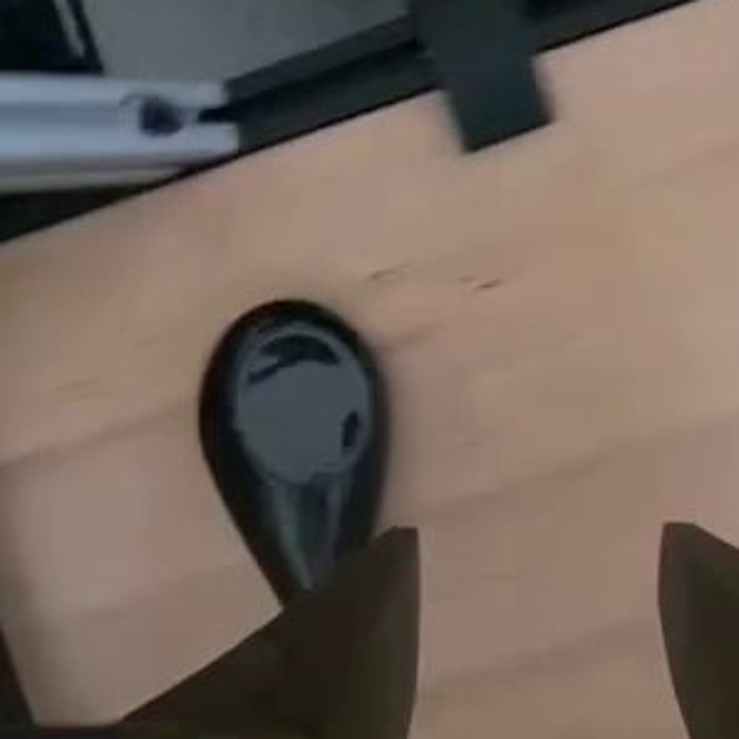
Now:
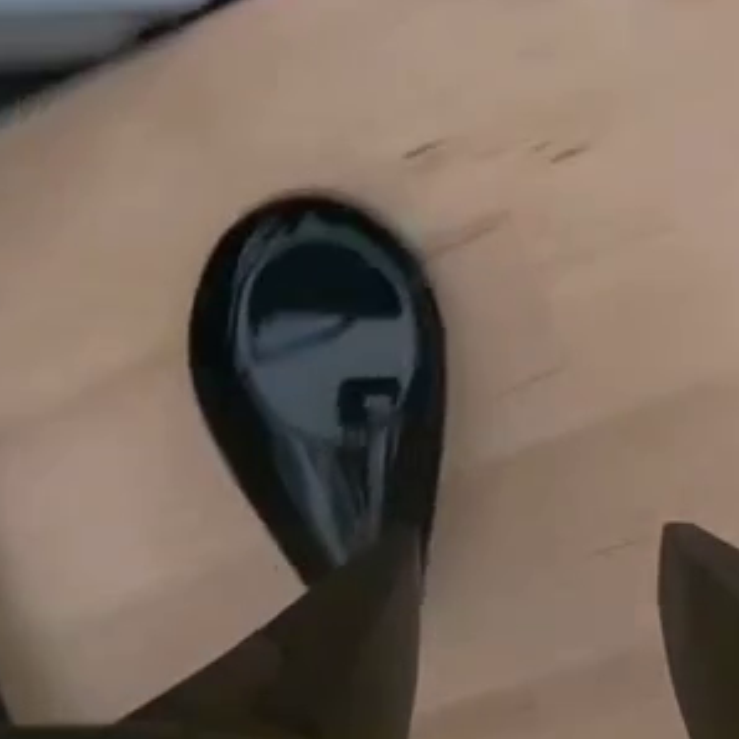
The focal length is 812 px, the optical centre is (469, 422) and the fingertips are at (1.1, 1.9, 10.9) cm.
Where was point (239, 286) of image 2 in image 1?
[239, 364]
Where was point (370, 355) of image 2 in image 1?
[334, 423]
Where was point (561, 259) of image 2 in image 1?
[484, 361]
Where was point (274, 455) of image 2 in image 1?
[257, 493]
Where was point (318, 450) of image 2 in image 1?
[291, 492]
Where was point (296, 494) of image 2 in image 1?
[272, 525]
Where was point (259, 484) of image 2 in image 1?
[244, 516]
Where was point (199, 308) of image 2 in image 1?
[208, 379]
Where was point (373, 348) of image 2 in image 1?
[336, 417]
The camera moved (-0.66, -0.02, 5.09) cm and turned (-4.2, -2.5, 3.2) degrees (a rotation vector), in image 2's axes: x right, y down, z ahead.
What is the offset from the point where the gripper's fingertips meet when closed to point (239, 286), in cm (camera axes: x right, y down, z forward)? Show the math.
In image 1: (239, 364)
Lens distortion: small
With the camera's turn undone = (239, 364) rotated by (4.2, 2.5, -3.2) degrees = (271, 317)
Shift in x = 271 − 239 = 32 px
Pixels from centre = 271 − 469 = -198 px
Depth = (focal length × move right − pixels from centre × move ahead) / shift = (812 × (-0.66) − (-198) × 5.09) / 32 = (-535.92 − (-1007.82)) / 32 = 471.9 / 32 = 14.7 cm
Right of the camera = (x − centre x) × depth / focal length = (239 − 469) × 14.7 / 812 = -4.2 cm
Down from the camera = (y − centre y) × depth / focal length = (286 − 422) × 14.7 / 812 = -2.5 cm
Offset = (right, down, depth) − fingertips = (-4.2, -2.5, 14.7) − (1.1, 1.9, 10.9) = (-5.3, -4.4, 3.8) cm
Between the fingers? no
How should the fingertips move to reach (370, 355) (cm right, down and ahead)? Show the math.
In image 1: (334, 423)
Lens distortion: small, but the point shifts too little to triangulate reliably
Depth by eye ≈ 15.2 cm
Right of the camera = (x − centre x) × depth / focal length = (370 − 469) × 15.2 / 812 = -1.9 cm
Down from the camera = (y − centre y) × depth / focal length = (355 − 422) × 15.2 / 812 = -1.3 cm
Offset = (right, down, depth) − fingertips = (-1.9, -1.3, 15.2) − (1.1, 1.9, 10.9) = (-3.0, -3.2, 4.3) cm
Between the fingers? no
